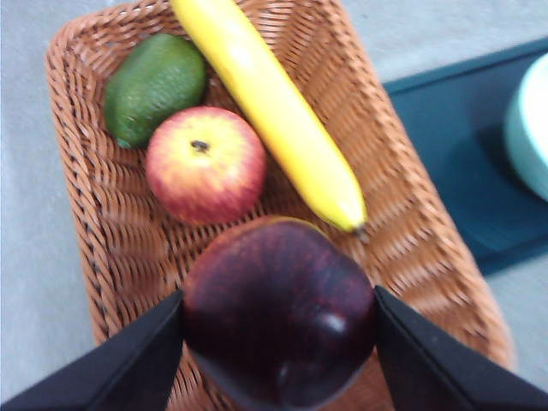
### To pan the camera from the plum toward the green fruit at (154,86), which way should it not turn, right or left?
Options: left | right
right

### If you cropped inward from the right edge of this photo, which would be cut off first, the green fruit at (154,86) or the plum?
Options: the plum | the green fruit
the plum

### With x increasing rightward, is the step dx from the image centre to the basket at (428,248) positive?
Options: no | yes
yes

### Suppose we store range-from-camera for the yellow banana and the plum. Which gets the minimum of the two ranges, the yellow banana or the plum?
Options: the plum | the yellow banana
the plum

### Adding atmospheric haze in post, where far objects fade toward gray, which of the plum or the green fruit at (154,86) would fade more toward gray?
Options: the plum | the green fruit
the green fruit

